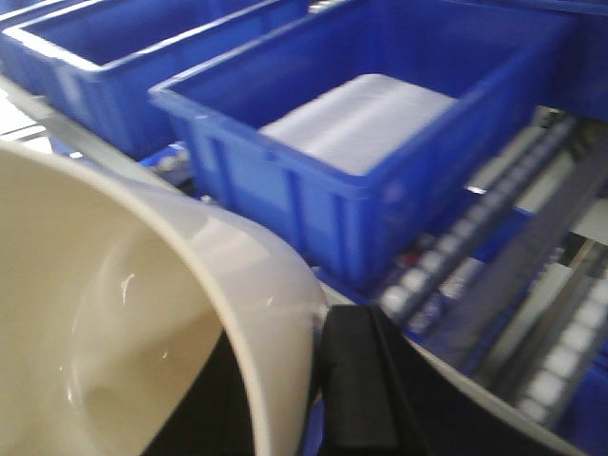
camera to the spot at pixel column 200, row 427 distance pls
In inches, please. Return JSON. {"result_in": 2.9}
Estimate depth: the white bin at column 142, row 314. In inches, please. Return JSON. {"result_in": 6.4}
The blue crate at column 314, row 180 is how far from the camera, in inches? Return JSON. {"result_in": 18.9}
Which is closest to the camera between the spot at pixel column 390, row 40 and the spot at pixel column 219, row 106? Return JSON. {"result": "spot at pixel column 219, row 106"}
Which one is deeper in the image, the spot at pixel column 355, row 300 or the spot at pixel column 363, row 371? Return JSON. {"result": "spot at pixel column 355, row 300"}
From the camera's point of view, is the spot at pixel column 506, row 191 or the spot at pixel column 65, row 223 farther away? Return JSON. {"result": "spot at pixel column 506, row 191"}
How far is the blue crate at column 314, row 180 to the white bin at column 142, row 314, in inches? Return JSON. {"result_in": 13.1}
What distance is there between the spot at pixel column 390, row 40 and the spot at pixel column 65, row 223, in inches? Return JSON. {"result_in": 32.5}
